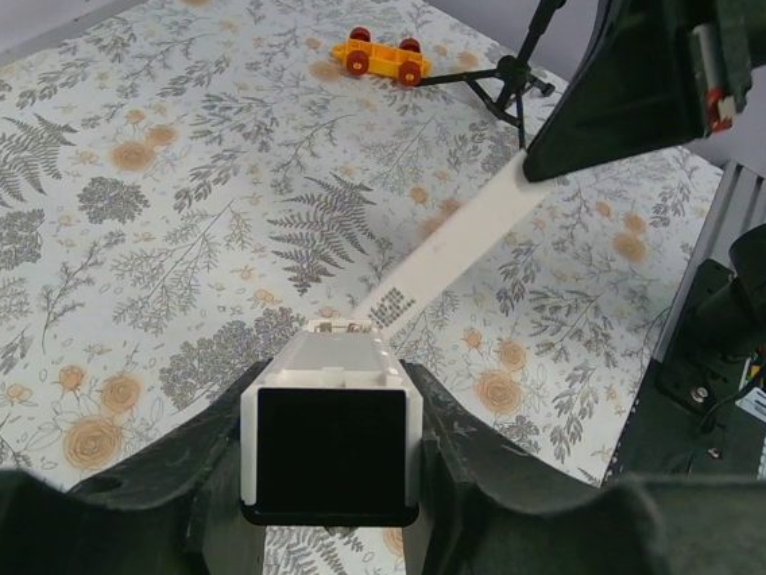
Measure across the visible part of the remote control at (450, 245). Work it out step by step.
Real size ~ 2.7 cm
Edge pixels: (437, 230), (470, 266)
Apparent size = sqrt((470 - 437)**2 + (266 - 230)**2) = 49 px
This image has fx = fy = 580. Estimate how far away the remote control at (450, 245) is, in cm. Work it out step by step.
Depth = focal length * real size / apparent size = 580 * 2.7 / 49 = 32.0 cm
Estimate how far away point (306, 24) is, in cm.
74.4
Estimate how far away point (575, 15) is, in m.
0.750
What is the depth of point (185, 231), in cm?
53.2
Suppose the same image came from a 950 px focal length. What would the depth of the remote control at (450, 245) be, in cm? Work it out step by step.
Depth = focal length * real size / apparent size = 950 * 2.7 / 49 = 52.3 cm
